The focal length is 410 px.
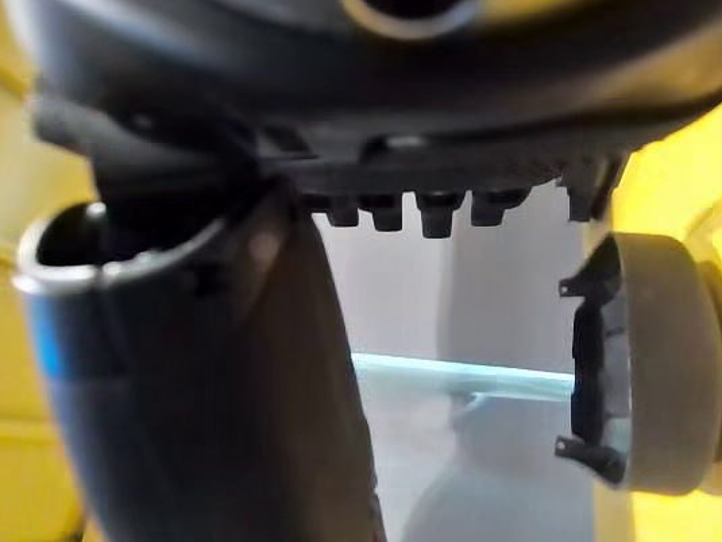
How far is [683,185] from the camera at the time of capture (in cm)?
19.8

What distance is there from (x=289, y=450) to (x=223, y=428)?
12mm

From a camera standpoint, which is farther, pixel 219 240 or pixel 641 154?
pixel 641 154

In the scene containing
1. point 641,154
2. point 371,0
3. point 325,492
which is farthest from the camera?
point 641,154

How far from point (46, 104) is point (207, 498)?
58 mm

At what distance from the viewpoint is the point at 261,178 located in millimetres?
61

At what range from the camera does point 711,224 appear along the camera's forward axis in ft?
0.556

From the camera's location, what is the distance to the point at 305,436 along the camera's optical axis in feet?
0.210

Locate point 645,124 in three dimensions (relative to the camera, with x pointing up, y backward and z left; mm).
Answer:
(22, -58, -42)

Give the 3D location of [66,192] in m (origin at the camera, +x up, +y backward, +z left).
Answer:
(0.056, -0.296, 0.209)

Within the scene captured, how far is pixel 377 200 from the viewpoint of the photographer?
0.364 ft

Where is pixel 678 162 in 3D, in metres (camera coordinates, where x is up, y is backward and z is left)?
(0.057, -0.207, -0.168)

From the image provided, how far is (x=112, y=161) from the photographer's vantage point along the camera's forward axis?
0.058 metres

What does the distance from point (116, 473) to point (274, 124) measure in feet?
0.166

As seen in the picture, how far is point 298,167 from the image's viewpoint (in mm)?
63

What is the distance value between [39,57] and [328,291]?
0.051m

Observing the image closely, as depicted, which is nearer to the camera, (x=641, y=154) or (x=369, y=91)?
(x=369, y=91)

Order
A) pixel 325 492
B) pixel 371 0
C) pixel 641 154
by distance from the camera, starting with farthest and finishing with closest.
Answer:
pixel 641 154, pixel 325 492, pixel 371 0

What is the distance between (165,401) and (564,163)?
70mm

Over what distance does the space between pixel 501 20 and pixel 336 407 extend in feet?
0.203

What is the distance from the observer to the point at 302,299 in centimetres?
6.3

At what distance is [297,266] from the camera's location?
0.205ft
